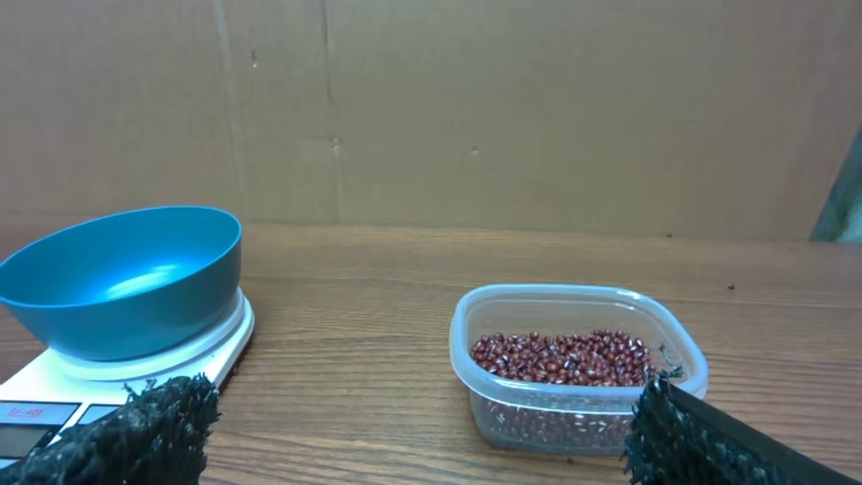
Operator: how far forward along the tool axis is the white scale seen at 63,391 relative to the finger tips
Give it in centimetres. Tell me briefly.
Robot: Roughly 16.6 cm.
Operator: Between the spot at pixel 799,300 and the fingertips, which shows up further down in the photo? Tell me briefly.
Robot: The fingertips are further down in the photo.
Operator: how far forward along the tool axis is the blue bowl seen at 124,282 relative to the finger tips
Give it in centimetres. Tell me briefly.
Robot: Roughly 27.4 cm.
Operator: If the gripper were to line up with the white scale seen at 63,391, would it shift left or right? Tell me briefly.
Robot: Left.
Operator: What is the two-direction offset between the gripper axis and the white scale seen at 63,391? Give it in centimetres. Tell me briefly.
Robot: You'd move 26.4 cm to the left and 15.9 cm down.
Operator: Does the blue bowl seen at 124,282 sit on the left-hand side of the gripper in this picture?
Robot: Yes
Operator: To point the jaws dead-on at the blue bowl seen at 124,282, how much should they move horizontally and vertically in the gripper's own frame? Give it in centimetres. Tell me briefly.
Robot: You'd move 28.1 cm to the left and 13.0 cm down.
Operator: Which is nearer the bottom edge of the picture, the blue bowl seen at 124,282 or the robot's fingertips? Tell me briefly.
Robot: The robot's fingertips are nearer the bottom of the picture than the blue bowl seen at 124,282.
